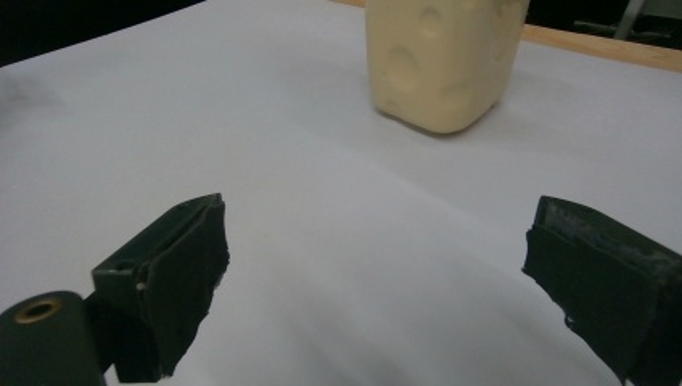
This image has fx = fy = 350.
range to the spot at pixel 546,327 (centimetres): 14.7
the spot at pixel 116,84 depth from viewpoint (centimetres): 36.4
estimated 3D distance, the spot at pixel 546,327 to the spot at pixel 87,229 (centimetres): 25.6
